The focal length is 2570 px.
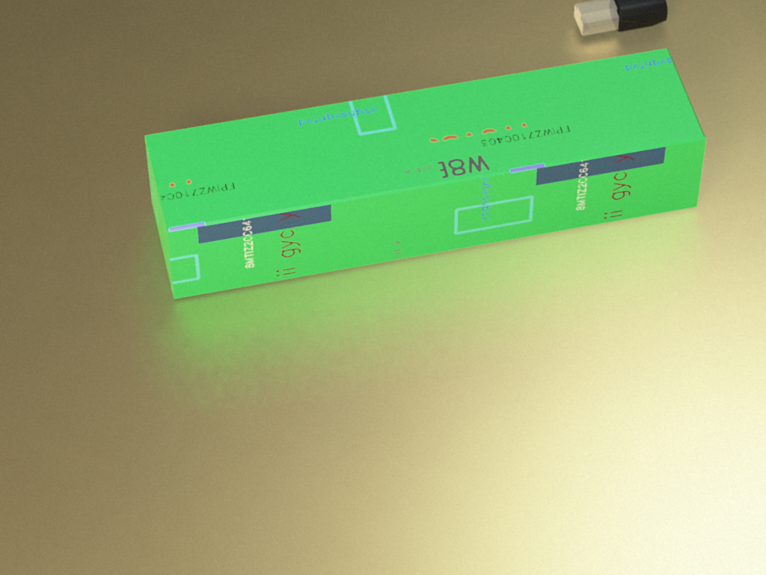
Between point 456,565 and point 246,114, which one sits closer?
point 456,565

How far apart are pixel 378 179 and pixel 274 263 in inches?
1.94

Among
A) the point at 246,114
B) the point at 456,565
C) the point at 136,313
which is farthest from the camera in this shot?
the point at 246,114

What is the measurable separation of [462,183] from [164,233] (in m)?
0.11

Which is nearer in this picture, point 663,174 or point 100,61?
point 663,174

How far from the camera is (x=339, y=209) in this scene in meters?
0.91

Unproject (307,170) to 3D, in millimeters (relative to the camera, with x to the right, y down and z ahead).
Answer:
(-27, -42, 919)

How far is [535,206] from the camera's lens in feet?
3.07

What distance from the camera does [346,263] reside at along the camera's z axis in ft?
3.07

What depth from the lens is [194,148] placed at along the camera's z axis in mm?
925

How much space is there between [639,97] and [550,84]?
33 mm

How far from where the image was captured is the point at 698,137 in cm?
92.8

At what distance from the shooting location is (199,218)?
0.90m

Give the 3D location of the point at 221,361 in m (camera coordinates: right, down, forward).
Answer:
(-0.057, 0.026, 0.912)

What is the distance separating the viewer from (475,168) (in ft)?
3.01

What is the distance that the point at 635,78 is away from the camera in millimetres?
947

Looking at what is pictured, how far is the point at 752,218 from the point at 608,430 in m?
0.11

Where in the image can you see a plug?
(619,15)
